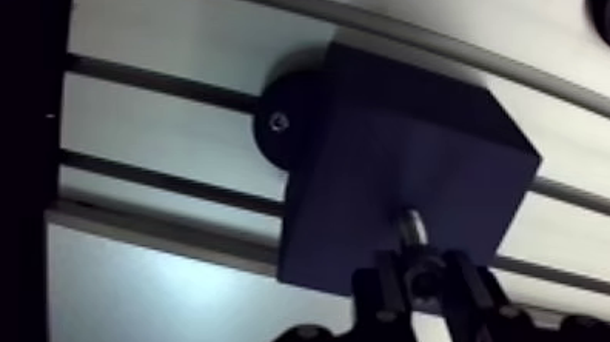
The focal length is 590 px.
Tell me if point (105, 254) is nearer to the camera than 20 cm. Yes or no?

no

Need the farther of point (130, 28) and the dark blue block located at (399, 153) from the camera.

point (130, 28)

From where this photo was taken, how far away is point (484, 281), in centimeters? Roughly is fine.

15

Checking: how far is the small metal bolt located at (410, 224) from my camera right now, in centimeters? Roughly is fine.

19

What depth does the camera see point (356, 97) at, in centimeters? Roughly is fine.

19

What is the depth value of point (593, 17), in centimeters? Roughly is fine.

23

